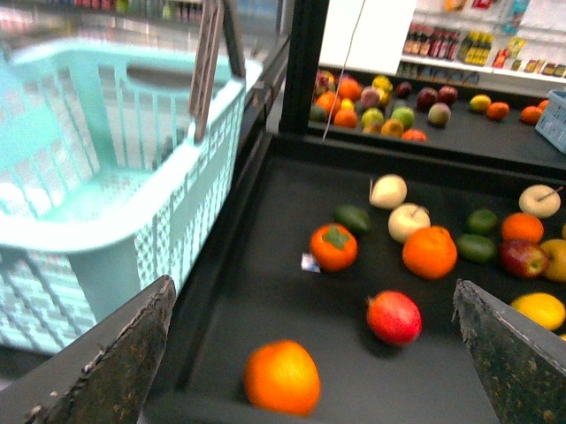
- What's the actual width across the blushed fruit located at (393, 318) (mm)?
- 76 mm.
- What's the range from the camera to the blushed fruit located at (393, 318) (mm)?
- 503 mm.
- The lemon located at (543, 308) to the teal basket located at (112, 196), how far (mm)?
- 683 mm.
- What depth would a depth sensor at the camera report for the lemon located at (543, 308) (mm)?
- 562 mm.
